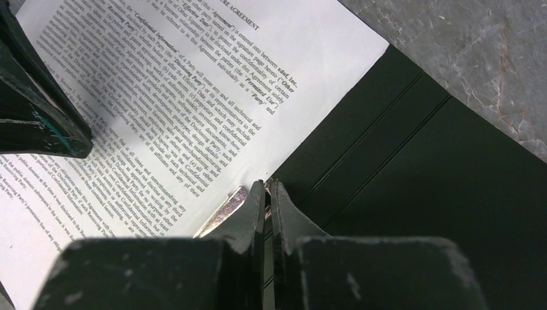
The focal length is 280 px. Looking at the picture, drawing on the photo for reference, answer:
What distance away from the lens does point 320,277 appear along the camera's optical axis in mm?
31

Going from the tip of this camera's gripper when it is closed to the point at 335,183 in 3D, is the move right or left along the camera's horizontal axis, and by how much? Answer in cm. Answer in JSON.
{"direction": "right", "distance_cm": 3.9}

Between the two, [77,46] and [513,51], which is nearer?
[513,51]

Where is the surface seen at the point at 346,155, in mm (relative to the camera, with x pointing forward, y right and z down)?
(162, 43, 0)

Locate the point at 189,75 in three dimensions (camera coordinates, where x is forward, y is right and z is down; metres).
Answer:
(0.178, -0.053, -0.052)

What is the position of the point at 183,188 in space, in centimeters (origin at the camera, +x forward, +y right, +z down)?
(18.0, -5.7, 2.1)

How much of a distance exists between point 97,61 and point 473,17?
23.2 cm

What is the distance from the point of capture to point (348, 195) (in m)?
0.163

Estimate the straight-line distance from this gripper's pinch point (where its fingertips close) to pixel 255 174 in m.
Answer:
0.025

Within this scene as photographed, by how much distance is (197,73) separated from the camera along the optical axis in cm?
17.6

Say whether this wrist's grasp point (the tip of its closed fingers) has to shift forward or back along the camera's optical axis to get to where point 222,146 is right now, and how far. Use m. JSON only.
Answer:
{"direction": "forward", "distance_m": 0.026}

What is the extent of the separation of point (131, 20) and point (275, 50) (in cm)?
10.0

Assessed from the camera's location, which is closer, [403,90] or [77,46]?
[403,90]

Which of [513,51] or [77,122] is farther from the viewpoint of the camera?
[77,122]

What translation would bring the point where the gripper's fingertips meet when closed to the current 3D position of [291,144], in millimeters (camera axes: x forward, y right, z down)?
(18, 13, -24)

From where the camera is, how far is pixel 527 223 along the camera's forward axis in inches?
5.74

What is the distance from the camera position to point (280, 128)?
169mm

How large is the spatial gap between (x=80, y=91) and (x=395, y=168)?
0.694 feet

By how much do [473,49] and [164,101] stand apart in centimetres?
18.4

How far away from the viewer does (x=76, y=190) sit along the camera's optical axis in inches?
7.66

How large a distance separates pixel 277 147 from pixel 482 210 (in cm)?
11.8

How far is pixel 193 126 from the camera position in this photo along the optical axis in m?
0.177

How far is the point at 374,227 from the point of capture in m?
0.161

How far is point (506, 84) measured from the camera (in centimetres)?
14.9

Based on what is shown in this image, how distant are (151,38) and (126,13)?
0.025 m
